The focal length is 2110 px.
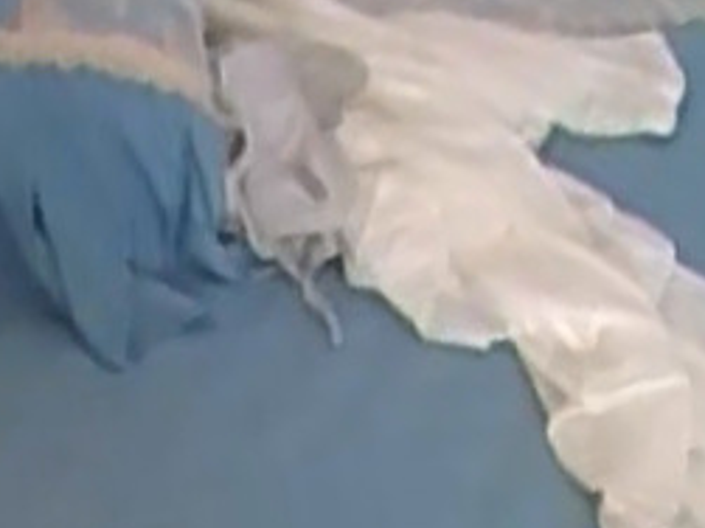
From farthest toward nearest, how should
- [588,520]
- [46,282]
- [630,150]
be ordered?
1. [630,150]
2. [46,282]
3. [588,520]

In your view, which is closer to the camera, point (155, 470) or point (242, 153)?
point (155, 470)

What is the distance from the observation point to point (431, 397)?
1.03 meters

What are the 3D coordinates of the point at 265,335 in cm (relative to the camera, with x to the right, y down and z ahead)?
(-4.4, 3.6, 107.2)

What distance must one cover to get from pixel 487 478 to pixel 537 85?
0.34 m

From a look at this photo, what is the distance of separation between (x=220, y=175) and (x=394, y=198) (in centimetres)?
9.2

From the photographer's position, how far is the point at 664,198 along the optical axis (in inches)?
47.13

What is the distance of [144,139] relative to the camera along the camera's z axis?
41.39 inches

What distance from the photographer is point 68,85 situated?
103.3 cm

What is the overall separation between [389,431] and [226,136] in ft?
0.64

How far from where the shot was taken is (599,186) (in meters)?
1.19

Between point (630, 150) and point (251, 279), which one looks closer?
point (251, 279)

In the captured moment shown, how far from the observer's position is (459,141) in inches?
45.42

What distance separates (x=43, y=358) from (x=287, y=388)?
0.12 metres

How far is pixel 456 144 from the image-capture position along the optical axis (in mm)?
1153

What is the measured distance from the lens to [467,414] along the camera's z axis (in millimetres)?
1012

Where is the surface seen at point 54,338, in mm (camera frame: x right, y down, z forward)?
(-149, 37, 1056)

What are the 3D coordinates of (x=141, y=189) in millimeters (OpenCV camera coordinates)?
(-106, -37, 1056)

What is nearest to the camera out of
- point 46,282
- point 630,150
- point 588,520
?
point 588,520

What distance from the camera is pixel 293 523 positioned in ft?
3.11

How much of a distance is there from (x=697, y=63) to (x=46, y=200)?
47.1 cm

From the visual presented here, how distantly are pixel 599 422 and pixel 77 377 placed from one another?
25.4 centimetres

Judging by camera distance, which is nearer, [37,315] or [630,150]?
[37,315]
